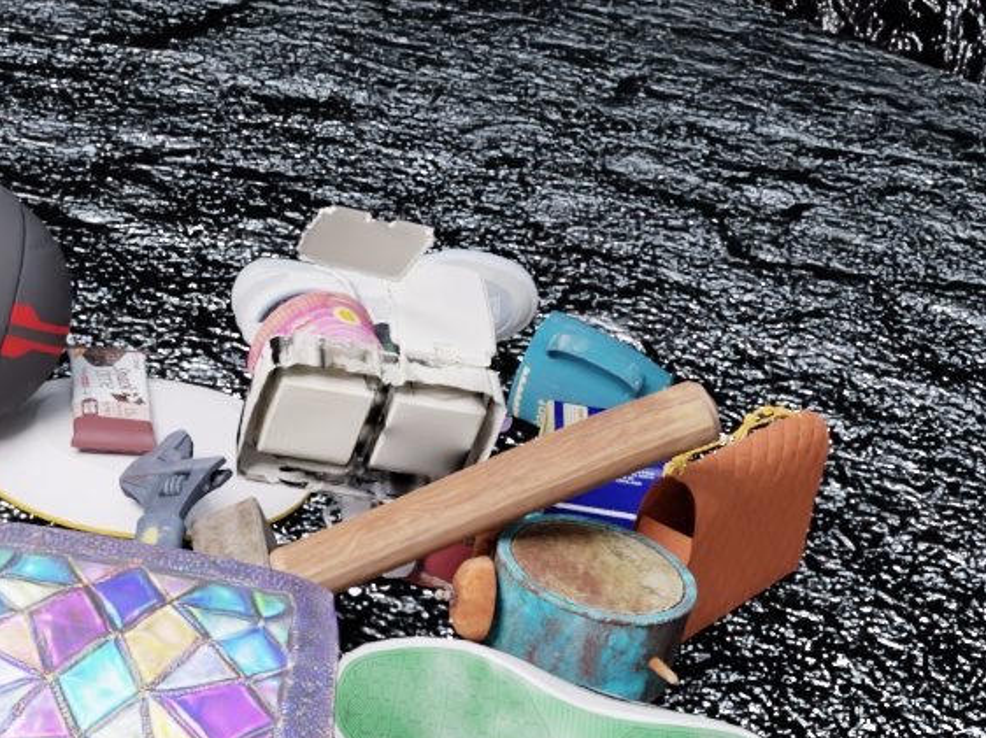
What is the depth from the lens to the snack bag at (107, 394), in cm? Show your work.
Edges: (111, 346), (111, 453)
True size across the view ≈ 7.1 cm
Size in pixels = 453 - 346 = 107 px
Focal length ≈ 1610 px
Distance = focal length · true size / size in pixels = 1610 · 7.1 / 107 = 106.8 cm
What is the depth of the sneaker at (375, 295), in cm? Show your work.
Edges: (231, 295), (538, 297)
True size across the view ≈ 23.9 cm
Size in pixels = √((538 - 231)² + (297 - 295)²) = 307 px
Distance = focal length · true size / size in pixels = 1610 · 23.9 / 307 = 125.3 cm
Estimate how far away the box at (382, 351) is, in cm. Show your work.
Edges: (232, 307), (529, 307)
True size across the view ≈ 17.0 cm
Size in pixels = 529 - 232 = 297 px
Distance = focal length · true size / size in pixels = 1610 · 17.0 / 297 = 92.2 cm
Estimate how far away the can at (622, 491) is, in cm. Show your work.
Edges: (543, 402), (631, 528)
True size across the view ≈ 10.6 cm
Size in pixels = √((631 - 543)² + (528 - 402)²) = 154 px
Distance = focal length · true size / size in pixels = 1610 · 10.6 / 154 = 110.8 cm
